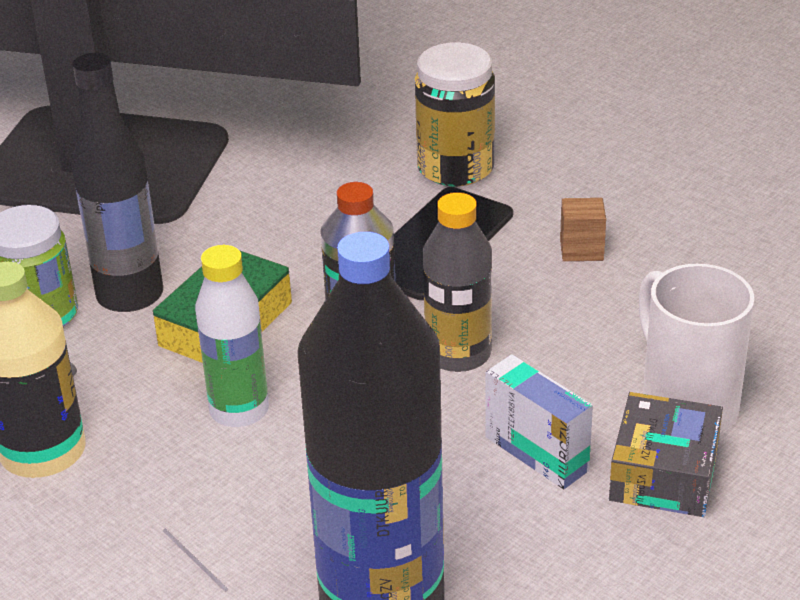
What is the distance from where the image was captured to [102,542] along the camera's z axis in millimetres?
1195

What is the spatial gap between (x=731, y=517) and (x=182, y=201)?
0.612m

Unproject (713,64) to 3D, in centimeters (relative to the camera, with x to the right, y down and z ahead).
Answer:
(33.2, -25.0, 171.8)

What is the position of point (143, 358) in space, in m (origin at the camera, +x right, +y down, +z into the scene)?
(-0.215, 0.049, 1.361)

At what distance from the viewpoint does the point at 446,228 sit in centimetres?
126.8

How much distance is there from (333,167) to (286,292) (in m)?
0.224

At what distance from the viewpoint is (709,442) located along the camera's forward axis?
3.931 feet

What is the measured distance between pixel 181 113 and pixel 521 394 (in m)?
0.618

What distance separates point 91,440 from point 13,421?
0.274ft

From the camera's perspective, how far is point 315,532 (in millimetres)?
1072

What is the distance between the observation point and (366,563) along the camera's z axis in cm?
105.1

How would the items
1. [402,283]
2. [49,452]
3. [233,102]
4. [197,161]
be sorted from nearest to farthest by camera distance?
[49,452] → [402,283] → [197,161] → [233,102]

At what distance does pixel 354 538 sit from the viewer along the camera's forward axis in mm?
1039

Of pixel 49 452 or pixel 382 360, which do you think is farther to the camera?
pixel 49 452

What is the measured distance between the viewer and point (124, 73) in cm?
173.8

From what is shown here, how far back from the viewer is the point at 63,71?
1499 millimetres

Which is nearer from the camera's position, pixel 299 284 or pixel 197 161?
pixel 299 284
